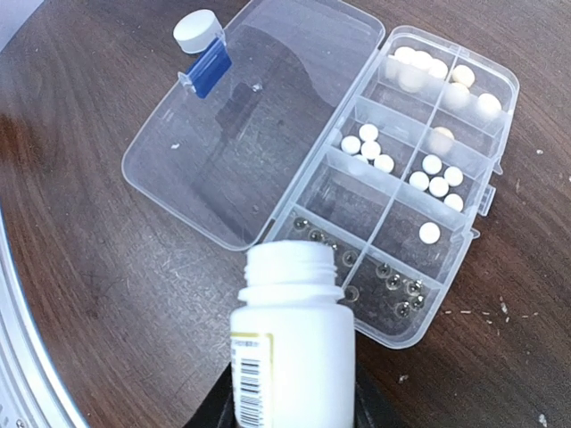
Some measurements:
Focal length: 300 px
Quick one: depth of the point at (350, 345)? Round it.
3 inches
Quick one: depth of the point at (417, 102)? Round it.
5 inches
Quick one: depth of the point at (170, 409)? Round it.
4 inches
